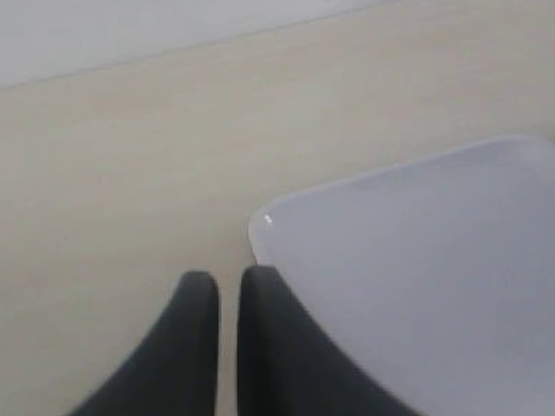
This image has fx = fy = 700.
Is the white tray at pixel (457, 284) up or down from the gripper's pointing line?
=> Down
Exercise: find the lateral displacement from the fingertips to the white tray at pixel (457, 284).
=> 11.9 cm right
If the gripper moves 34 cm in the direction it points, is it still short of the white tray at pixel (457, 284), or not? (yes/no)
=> No
